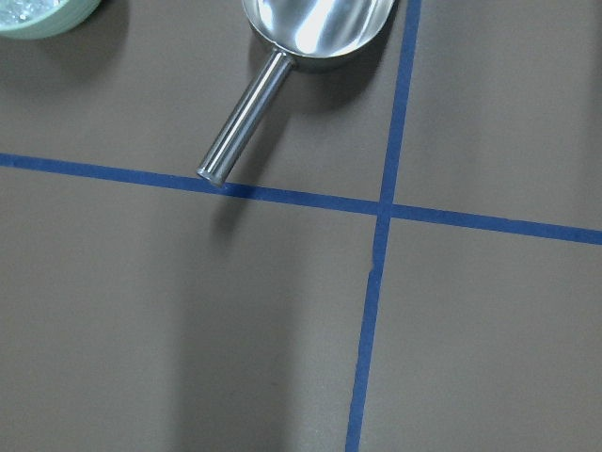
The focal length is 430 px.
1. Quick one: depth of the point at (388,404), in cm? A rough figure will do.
Approximately 32 cm
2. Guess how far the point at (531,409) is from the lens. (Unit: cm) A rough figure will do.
Approximately 31 cm
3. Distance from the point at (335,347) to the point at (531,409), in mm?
Approximately 146 mm
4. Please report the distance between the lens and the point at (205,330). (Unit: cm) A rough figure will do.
Approximately 33 cm
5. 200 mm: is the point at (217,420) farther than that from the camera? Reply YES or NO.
YES
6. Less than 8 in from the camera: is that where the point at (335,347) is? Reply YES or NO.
NO
